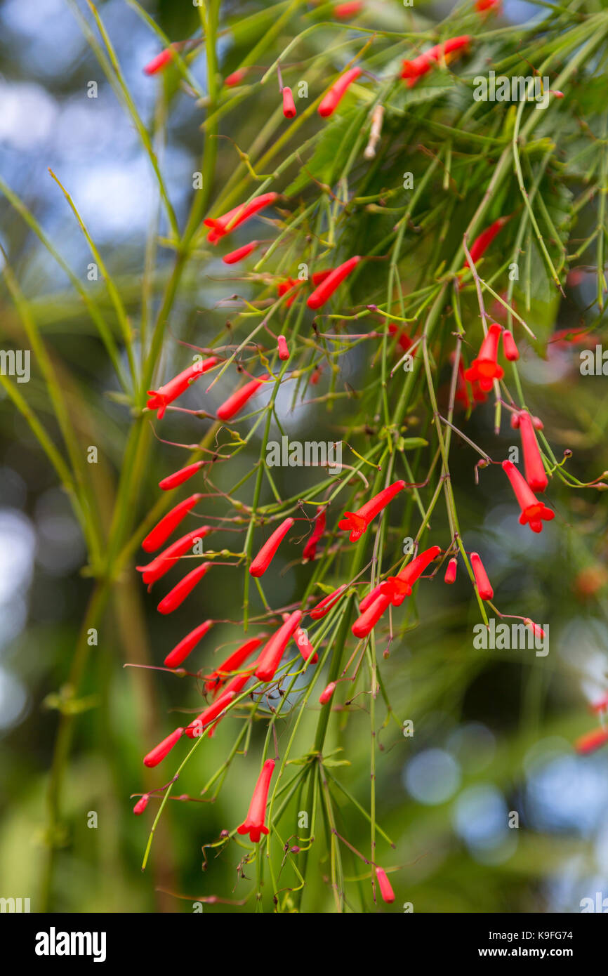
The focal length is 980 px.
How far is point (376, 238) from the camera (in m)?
0.341
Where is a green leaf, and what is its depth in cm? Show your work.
Location: (329, 152)
Edges: (293, 195), (359, 108)
Size in pixels = √((359 − 293)² + (195 − 108)²) = 109 px
Actual size ≈ 3.7 cm
Depth = focal length × actual size / size in pixels = 980 × 3.7 / 109 = 33.3 cm
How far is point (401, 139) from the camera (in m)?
0.349
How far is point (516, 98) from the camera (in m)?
0.336
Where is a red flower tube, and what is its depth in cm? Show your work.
Location: (258, 805)
Edges: (250, 841), (269, 760)
Size in pixels = √((269 − 250)² + (841 − 760)²) = 83 px
Actual size ≈ 2.2 cm
Depth = focal length × actual size / size in pixels = 980 × 2.2 / 83 = 26.0 cm
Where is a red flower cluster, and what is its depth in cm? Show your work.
Location: (432, 59)
Edges: (402, 77), (468, 35)
Size in pixels = √((468 − 402)² + (77 − 35)²) = 78 px
Actual size ≈ 2.6 cm
Depth = focal length × actual size / size in pixels = 980 × 2.6 / 78 = 32.7 cm
